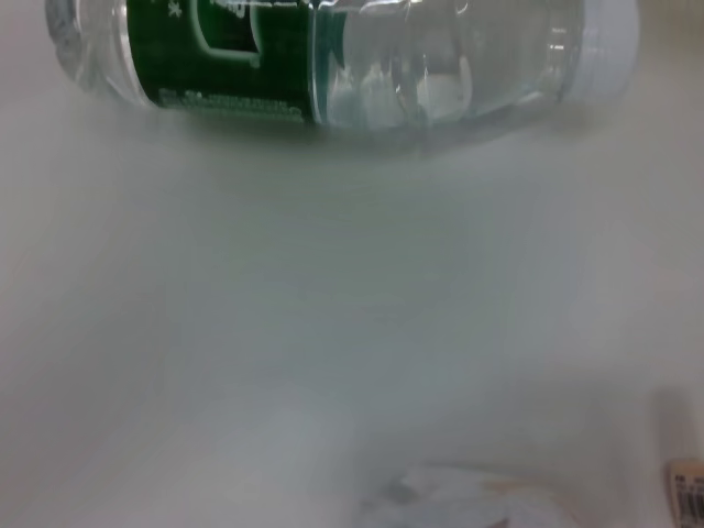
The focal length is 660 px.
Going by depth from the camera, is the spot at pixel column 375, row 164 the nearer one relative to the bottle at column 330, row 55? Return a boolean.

false

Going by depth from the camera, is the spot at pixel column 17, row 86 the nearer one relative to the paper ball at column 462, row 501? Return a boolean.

false

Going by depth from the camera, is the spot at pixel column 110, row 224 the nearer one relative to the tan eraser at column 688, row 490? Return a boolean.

false

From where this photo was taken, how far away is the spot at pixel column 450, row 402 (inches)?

I'd say 8.3 inches.

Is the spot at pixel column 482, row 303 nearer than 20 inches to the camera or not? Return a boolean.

true

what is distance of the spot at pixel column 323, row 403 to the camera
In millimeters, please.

Depth: 213 millimeters.

